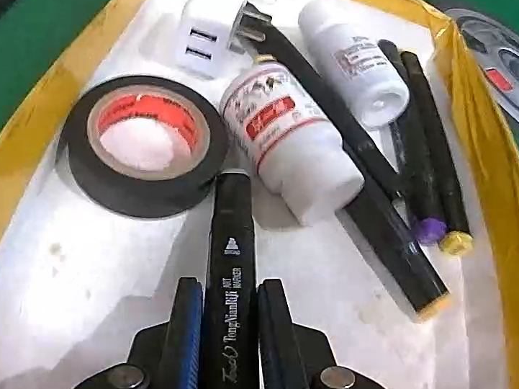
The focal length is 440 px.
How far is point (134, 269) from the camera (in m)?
0.142
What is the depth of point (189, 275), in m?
0.146
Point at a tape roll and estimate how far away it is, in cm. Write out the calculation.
Position in the image: (146, 142)
Edge pixels: (74, 105), (211, 184)
Apparent size = √((211 − 74)² + (184 − 105)²) = 158 px
Physical size ≈ 6.0 cm
Distance = focal length × physical size / apparent size = 440 × 6.0 / 158 = 16.7 cm
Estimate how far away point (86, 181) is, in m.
0.150
